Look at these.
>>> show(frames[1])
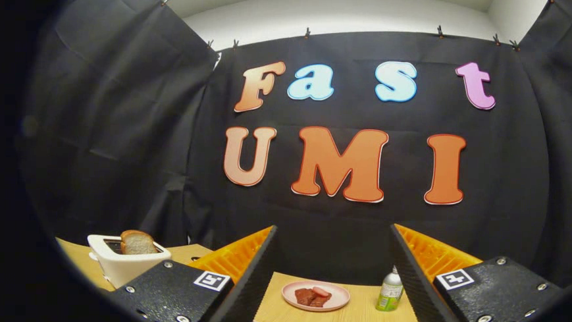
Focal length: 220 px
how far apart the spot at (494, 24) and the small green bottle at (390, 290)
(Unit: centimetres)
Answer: 339.4
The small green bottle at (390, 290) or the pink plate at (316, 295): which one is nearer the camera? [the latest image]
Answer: small green bottle
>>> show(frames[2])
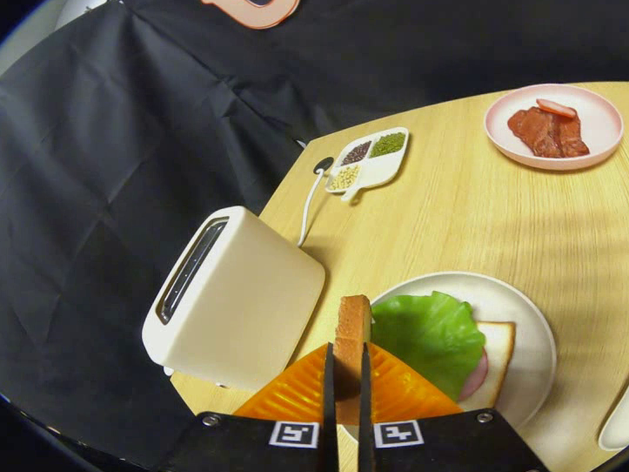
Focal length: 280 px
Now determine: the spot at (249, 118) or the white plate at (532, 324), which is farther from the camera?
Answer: spot at (249, 118)
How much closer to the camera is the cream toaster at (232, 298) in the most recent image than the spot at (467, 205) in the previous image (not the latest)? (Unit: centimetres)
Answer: 31.4
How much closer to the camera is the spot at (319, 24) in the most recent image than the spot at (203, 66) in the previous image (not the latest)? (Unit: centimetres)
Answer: 87.1
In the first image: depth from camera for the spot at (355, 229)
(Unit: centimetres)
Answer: 76.3
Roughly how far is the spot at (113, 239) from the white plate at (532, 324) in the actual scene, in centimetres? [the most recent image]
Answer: 96.6
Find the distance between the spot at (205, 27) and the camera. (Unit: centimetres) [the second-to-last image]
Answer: 281.9
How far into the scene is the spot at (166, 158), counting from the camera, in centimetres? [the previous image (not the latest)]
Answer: 115.1
